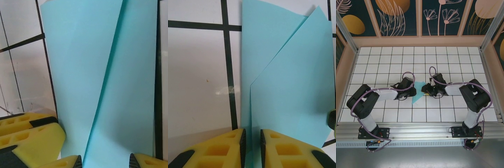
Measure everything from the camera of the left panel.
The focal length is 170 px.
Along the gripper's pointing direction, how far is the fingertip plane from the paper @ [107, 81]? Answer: 2.2cm.
